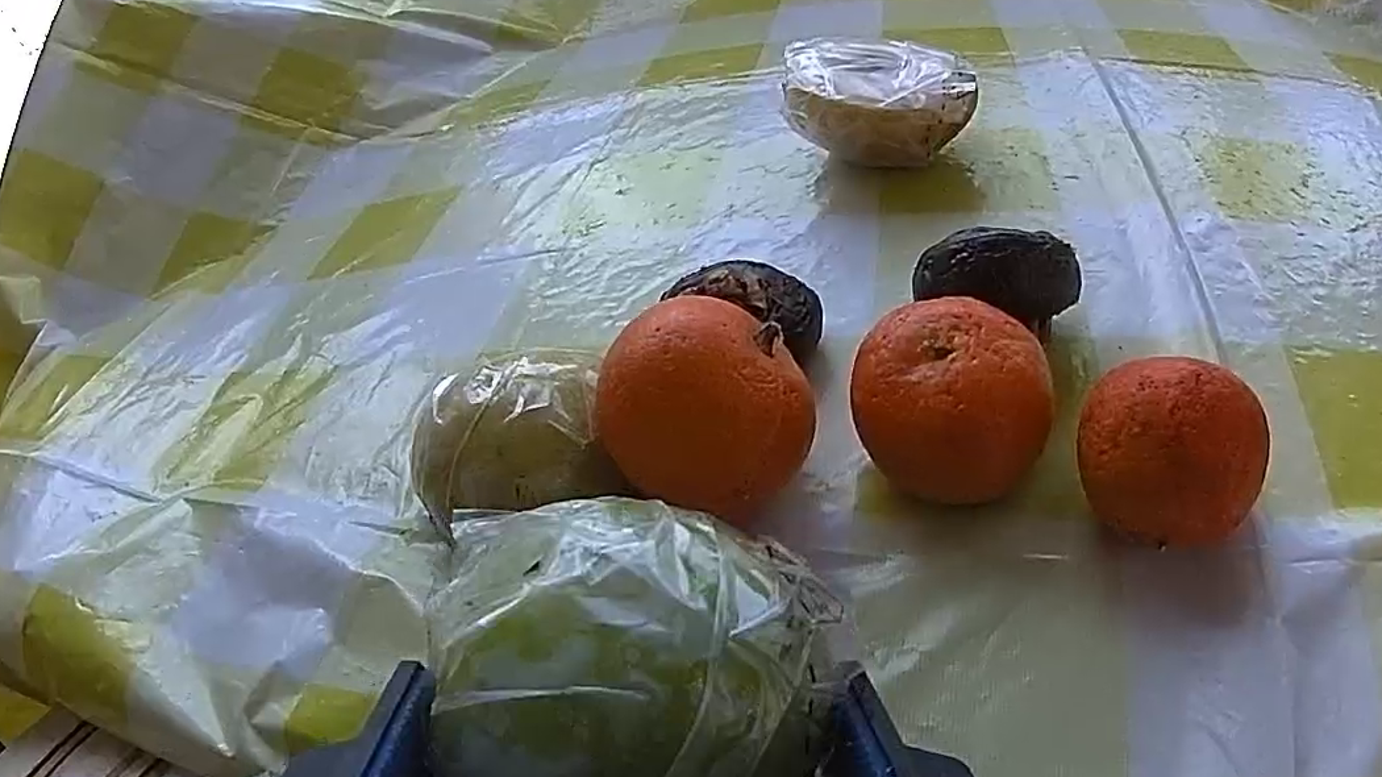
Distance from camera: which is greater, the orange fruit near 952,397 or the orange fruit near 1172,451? The orange fruit near 952,397
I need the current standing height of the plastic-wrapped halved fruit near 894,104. 0.037 metres
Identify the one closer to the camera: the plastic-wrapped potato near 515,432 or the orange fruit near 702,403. The orange fruit
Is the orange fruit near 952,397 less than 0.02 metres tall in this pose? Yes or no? No
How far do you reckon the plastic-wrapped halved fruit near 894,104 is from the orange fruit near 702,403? 0.134 metres
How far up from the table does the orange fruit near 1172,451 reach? 0.035 metres
